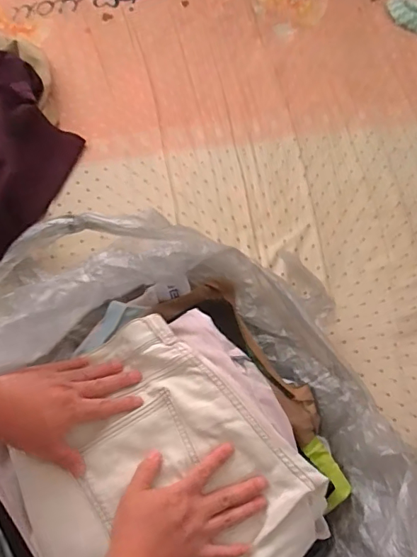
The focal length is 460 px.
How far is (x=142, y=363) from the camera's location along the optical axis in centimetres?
59.8

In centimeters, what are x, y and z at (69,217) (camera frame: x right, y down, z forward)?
(-20.8, -8.8, 72.0)

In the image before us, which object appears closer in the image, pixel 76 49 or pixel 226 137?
pixel 226 137

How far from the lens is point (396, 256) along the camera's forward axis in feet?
2.55

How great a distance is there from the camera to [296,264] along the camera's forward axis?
757 millimetres

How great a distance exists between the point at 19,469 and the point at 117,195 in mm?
465

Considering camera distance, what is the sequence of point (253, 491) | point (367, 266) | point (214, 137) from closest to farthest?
1. point (253, 491)
2. point (367, 266)
3. point (214, 137)

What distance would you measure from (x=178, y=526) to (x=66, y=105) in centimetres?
76.3

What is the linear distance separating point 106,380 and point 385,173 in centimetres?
61.2

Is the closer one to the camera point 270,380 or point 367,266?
point 270,380

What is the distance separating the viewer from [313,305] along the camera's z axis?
69.0 cm

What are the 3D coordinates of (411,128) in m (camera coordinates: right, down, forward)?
(0.386, -0.280, 0.873)

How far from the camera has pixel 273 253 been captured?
769 mm

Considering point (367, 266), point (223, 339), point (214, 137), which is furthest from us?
point (214, 137)

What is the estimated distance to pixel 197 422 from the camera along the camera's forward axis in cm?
54.0

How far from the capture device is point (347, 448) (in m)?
0.58

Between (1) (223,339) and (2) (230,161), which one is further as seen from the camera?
(2) (230,161)

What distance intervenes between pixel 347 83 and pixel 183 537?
2.774 feet

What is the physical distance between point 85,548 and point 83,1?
1.03m

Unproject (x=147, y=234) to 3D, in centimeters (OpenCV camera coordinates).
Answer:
(-8.7, -6.2, 68.7)

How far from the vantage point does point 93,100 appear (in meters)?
0.94

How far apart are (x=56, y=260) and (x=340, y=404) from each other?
494 mm

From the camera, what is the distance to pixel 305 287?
74.4 cm
